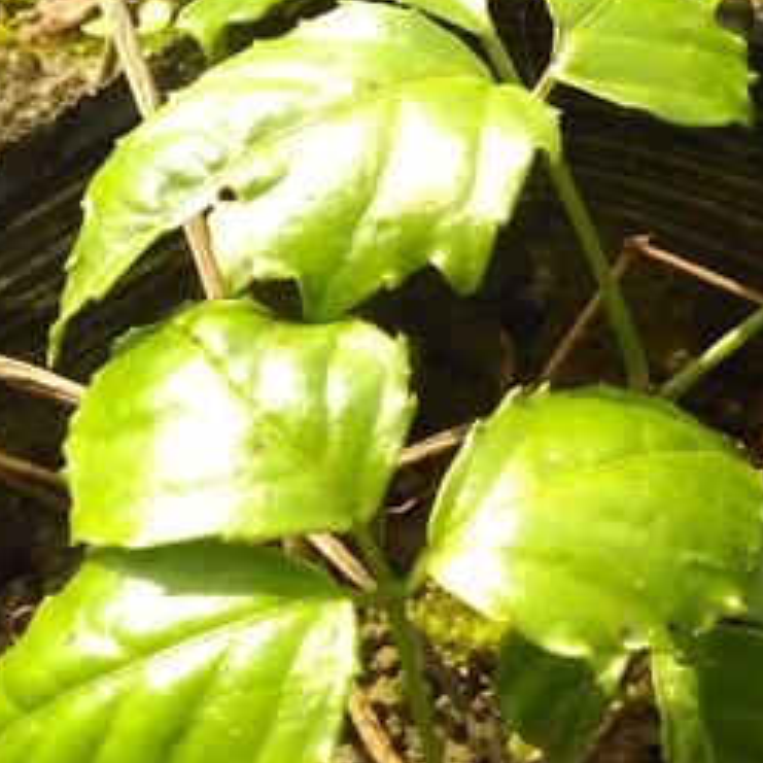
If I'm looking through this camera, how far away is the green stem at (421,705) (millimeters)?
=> 232mm
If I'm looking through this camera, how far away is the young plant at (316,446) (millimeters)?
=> 215mm
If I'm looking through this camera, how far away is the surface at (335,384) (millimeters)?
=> 217mm
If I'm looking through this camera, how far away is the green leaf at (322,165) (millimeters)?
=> 222mm
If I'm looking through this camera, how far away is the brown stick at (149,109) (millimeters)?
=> 280mm
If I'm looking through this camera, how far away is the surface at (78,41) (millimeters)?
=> 376mm
